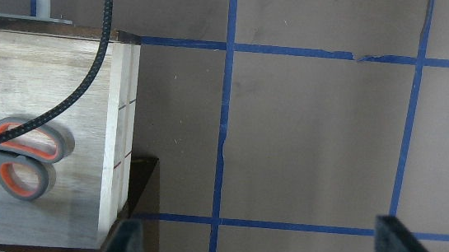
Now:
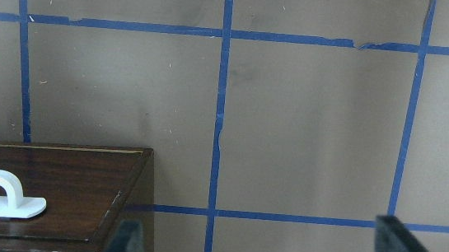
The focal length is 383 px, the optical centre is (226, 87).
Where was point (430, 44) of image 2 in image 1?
[427, 56]
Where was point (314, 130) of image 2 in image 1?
[315, 140]
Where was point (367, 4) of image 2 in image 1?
[366, 18]
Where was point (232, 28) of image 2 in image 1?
[236, 41]
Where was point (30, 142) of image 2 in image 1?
hidden
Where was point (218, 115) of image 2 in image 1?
[222, 126]
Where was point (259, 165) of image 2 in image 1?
[262, 175]
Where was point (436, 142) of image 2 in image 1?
[434, 151]
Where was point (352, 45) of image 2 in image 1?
[351, 58]
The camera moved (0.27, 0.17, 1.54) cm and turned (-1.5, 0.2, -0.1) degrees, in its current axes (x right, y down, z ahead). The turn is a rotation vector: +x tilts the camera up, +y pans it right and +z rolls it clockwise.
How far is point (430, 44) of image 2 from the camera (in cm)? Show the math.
Same point in image 1: (427, 56)
Lens distortion: small
Without the rotation = (427, 56) rotated by (1.5, -0.2, 0.1) degrees = (426, 46)
Shift in x = 426 - 430 = -4 px, too small to triangulate
Depth ≈ 45.9 cm
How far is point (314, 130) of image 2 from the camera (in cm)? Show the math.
Same point in image 1: (315, 140)
Lens distortion: small
Without the rotation = (315, 140) rotated by (1.5, -0.2, 0.1) degrees = (313, 130)
Shift in x = 313 - 314 = -1 px, too small to triangulate
Depth ≈ 48.4 cm
